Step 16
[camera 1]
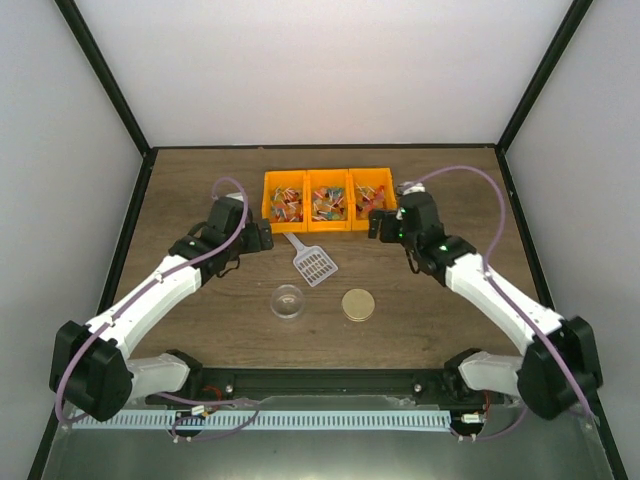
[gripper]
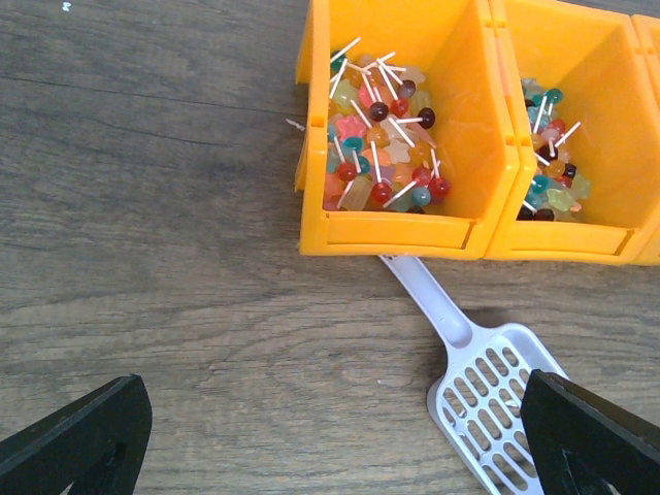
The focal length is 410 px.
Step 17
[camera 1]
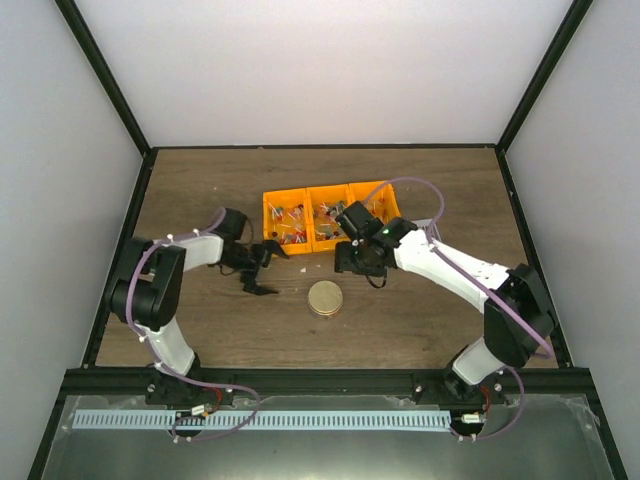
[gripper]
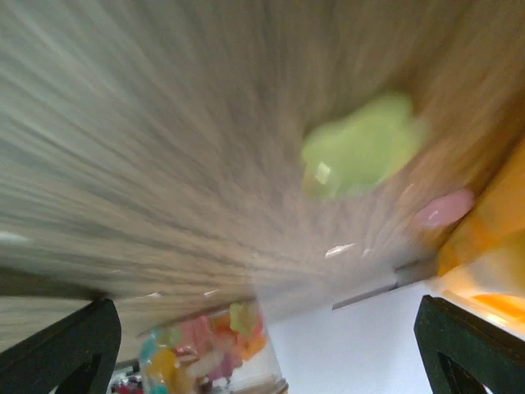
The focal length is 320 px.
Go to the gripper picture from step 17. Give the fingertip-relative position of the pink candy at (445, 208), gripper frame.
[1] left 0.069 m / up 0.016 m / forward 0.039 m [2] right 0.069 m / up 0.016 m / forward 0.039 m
[2] right 0.069 m / up 0.016 m / forward 0.039 m
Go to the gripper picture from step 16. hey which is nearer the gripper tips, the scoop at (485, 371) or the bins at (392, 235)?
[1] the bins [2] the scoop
[1] the bins
